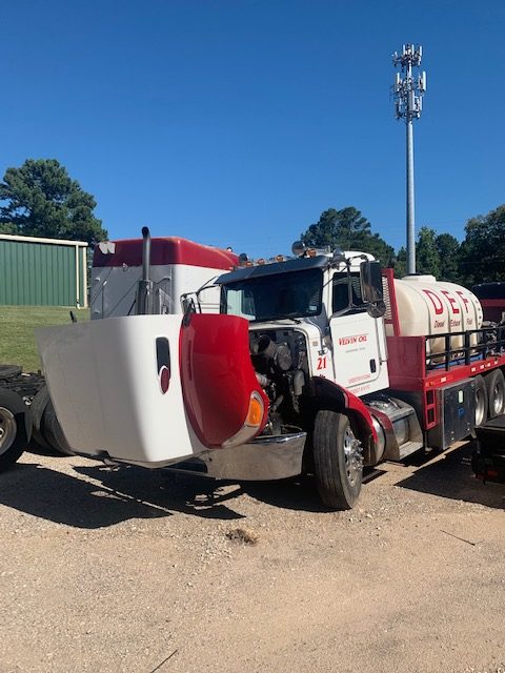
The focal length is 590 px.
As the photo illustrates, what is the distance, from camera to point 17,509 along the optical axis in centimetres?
577

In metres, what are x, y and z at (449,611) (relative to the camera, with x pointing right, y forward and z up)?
(1.26, 3.76, -1.76)

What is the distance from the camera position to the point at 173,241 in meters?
9.76

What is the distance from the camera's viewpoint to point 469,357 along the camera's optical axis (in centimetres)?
852

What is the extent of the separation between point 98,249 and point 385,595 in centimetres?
844

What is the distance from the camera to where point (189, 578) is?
432cm

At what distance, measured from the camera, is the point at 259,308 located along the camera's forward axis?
6535 millimetres

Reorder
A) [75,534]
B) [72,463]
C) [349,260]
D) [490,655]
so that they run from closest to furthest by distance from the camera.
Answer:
[490,655]
[75,534]
[349,260]
[72,463]

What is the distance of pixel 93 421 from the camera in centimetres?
474

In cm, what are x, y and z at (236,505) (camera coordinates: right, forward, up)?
(-17, 595, -171)

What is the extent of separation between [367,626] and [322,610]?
330 millimetres

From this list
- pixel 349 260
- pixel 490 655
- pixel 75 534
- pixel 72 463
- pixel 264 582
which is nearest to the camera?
pixel 490 655

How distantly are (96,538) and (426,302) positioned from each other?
513cm

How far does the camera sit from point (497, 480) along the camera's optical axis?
6.04 m

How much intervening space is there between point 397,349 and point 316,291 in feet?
5.12

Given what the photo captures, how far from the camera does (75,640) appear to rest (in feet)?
11.4

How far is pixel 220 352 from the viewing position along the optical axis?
4.54 meters

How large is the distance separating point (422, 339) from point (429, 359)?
1.56 ft

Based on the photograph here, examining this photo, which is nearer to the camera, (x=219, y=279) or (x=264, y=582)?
(x=264, y=582)

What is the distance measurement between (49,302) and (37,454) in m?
23.0

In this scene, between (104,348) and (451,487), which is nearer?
(104,348)

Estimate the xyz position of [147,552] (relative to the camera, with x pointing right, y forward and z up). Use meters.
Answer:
(-0.85, 4.79, -1.76)
